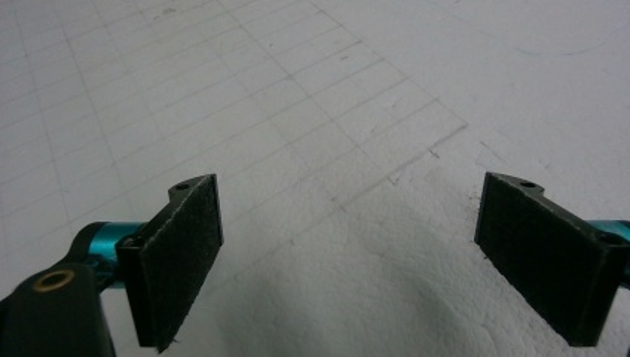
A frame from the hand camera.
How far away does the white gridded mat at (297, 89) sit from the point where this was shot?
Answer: It's 0.166 metres away.
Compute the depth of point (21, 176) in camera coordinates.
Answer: Close to 0.148 metres.
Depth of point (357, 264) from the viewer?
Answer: Point (357, 264) sits about 0.116 metres away.
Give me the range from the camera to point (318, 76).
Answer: Close to 0.171 metres.
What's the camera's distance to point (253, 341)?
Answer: Estimated at 0.105 metres.
